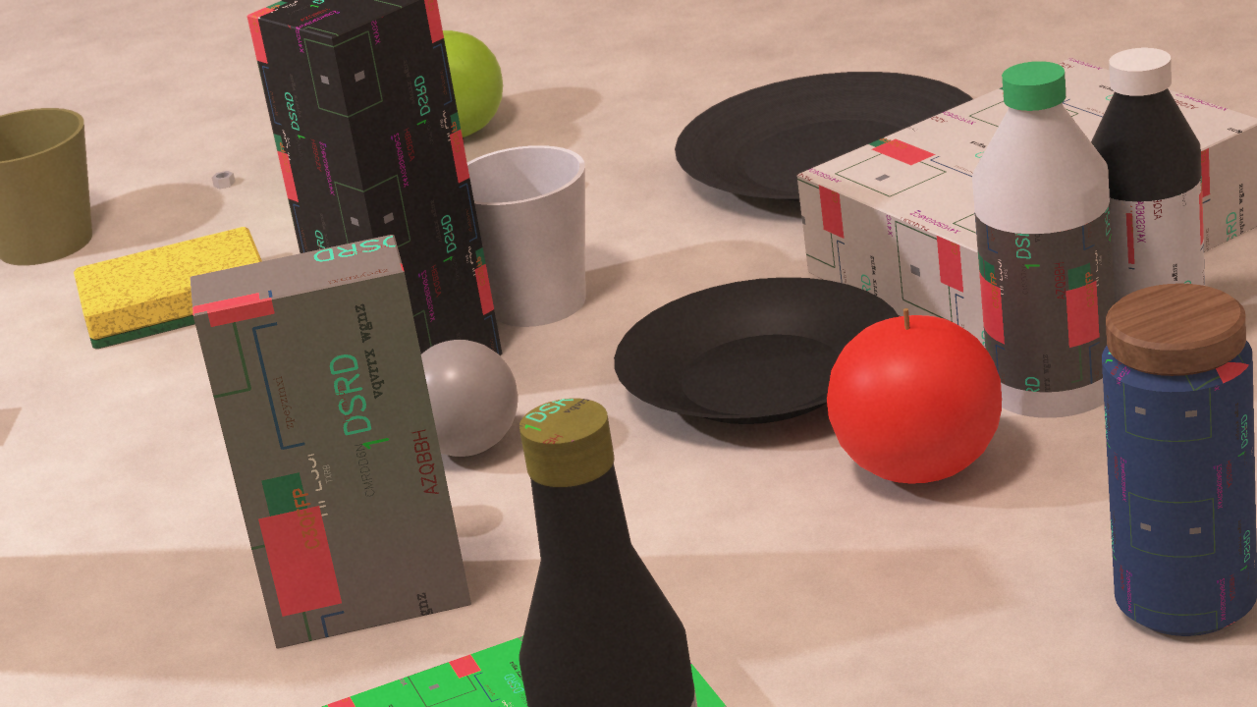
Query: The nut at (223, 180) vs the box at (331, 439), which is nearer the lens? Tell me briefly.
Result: I'd say the box.
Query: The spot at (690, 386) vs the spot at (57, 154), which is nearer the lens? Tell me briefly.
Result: I'd say the spot at (690, 386).
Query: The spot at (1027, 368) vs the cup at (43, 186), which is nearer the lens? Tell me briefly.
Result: I'd say the spot at (1027, 368).
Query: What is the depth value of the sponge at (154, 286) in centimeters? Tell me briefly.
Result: Roughly 146 cm from the viewpoint.
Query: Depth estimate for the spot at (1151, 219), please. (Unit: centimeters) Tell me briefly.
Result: Estimated at 122 cm.
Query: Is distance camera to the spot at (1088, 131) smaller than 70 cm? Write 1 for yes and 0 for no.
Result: 0
